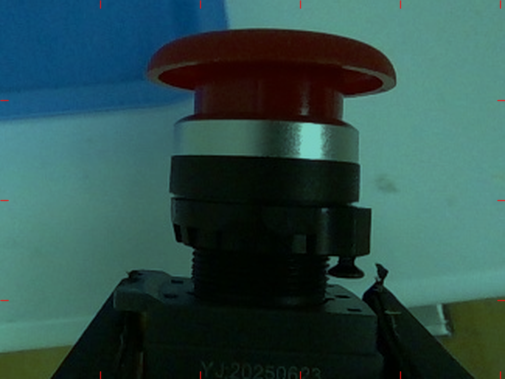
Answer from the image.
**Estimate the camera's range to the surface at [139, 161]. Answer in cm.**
29.2

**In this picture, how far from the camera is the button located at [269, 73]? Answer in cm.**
8.5

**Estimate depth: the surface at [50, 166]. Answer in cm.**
28.5

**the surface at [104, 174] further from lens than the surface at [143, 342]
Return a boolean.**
True

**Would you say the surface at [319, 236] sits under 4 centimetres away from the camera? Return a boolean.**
False

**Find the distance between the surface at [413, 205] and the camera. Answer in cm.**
30.1

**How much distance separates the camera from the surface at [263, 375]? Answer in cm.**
8.1

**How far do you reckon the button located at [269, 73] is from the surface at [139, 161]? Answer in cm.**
21.4

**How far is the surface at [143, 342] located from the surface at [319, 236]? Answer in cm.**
2.7

